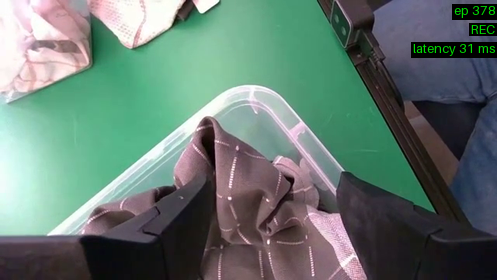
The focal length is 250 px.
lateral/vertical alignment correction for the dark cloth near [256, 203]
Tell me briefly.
Go 0.01 metres left and 0.04 metres down.

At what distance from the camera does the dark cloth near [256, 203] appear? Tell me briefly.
Estimated at 0.17 metres.

